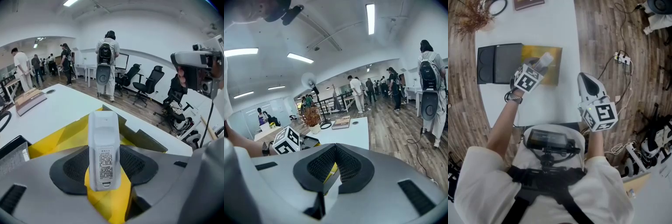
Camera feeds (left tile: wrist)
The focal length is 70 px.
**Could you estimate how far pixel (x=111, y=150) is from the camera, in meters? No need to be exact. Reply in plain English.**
The z-distance from the camera to pixel (x=111, y=150) is 0.1 m.

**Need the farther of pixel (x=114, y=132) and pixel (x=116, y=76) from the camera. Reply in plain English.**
Between pixel (x=114, y=132) and pixel (x=116, y=76), the greater distance from the camera belongs to pixel (x=116, y=76).

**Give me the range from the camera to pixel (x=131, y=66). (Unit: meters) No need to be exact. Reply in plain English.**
The camera sees pixel (x=131, y=66) at a depth of 2.1 m.

